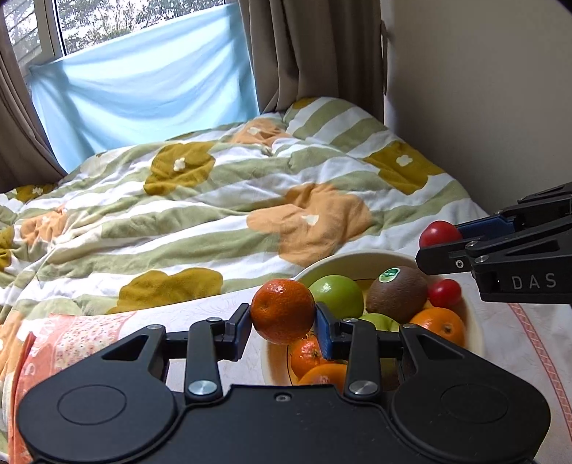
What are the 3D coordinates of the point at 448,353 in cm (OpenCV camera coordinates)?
(5.7, 4.1, 7.5)

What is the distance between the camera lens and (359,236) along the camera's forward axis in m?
0.593

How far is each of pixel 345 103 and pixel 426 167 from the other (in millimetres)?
423

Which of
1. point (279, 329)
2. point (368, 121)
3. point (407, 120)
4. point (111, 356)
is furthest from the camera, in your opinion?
point (407, 120)

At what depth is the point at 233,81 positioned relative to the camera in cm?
119.2

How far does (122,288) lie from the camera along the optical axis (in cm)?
54.3

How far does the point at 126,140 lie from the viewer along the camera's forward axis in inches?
46.76

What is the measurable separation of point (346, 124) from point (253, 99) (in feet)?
1.887

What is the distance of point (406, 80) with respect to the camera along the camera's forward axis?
0.971m

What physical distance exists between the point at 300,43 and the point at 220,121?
1.940 ft

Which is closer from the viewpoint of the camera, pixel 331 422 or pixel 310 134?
pixel 331 422

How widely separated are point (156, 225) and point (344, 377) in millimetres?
641

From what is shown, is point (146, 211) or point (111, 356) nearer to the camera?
point (111, 356)

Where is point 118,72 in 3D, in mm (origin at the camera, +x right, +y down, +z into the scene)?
(-807, -796, 975)

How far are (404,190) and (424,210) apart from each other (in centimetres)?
10.1

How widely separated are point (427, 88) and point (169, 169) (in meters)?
1.013

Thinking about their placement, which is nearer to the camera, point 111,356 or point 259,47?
point 111,356

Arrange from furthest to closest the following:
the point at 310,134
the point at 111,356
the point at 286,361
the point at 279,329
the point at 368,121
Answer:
1. the point at 310,134
2. the point at 368,121
3. the point at 286,361
4. the point at 279,329
5. the point at 111,356

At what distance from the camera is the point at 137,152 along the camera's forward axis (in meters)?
0.894

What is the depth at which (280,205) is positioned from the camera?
0.681 meters

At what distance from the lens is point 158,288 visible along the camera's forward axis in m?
0.525

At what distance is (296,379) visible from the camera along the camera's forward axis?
206mm

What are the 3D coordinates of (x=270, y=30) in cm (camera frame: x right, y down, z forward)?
(-5.7, -79.6, 85.6)
